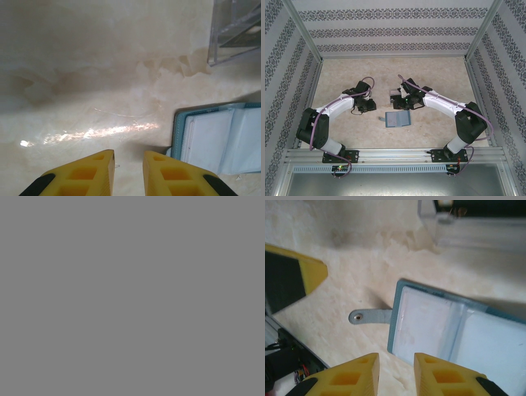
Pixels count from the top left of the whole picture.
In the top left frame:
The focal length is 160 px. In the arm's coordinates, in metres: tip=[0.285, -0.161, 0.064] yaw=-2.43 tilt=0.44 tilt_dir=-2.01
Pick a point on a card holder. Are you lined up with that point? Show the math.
Card holder: at (216, 139)
Where the gripper would land: (105, 123)
Gap right in the picture ~ 0.128 m
Gap up in the picture ~ -0.037 m
Picture right, in the arm's axes = (cos(yaw), sin(yaw)) = (cos(-2.43), sin(-2.43)) = (-0.757, -0.653)
Picture up, in the arm's axes = (-sin(yaw), cos(yaw)) = (0.653, -0.757)
Move = gap right * picture right + gap up * picture up = 0.128 * (-0.757, -0.653) + (-0.037) * (0.653, -0.757) = (-0.121, -0.056) m
Target = tip + move = (0.285, -0.161) + (-0.121, -0.056) = (0.164, -0.217) m
Length of the move = sqrt((-0.121)**2 + (-0.056)**2) = 0.133 m
Lined up (within 0.02 m)? 0.133 >= 0.02, so no
